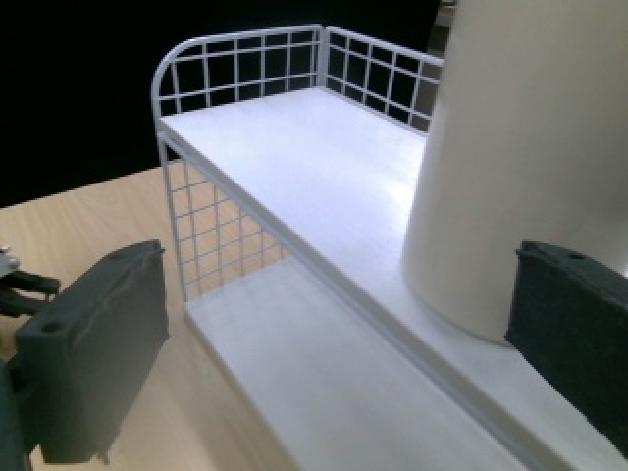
Determine the distance from the spot at <114, 209> to the spot at <65, 197>. Use cm. Just the number.
8.2

Is the rack at <277, 146> farther from the camera than the spot at <485, 240>, or is it the other way around?
rack at <277, 146>

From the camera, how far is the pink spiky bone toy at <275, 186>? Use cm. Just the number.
not found

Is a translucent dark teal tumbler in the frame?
no

